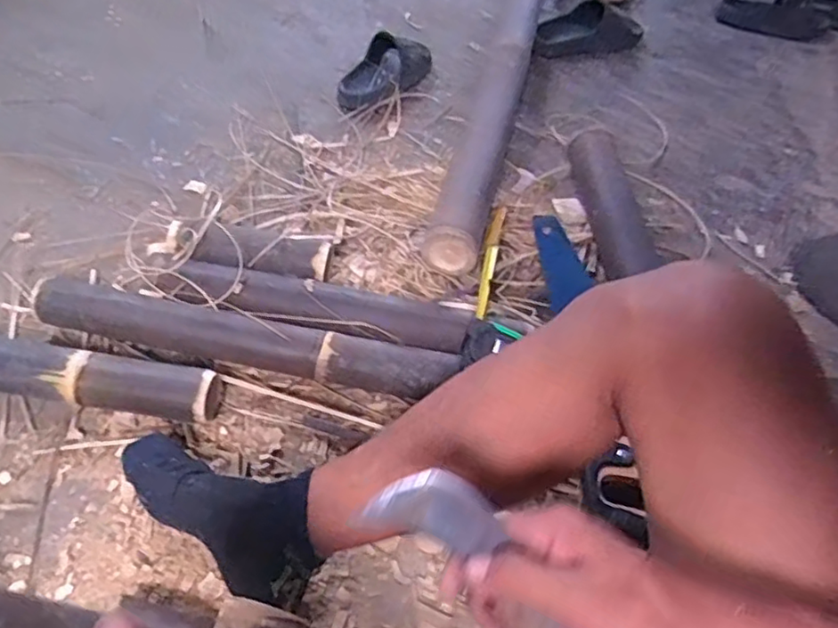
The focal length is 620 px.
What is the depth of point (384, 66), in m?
1.026
